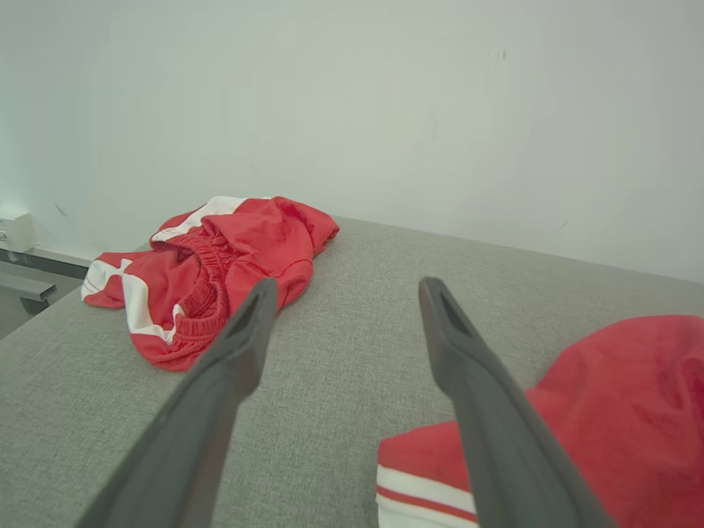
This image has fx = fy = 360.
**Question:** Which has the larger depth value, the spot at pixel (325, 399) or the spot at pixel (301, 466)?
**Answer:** spot at pixel (325, 399)

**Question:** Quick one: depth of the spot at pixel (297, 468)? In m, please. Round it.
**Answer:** 0.19

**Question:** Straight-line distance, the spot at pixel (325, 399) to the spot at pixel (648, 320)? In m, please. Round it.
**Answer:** 0.27

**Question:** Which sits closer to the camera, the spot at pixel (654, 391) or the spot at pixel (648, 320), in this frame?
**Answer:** spot at pixel (654, 391)

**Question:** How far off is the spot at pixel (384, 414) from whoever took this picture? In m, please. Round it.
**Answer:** 0.22

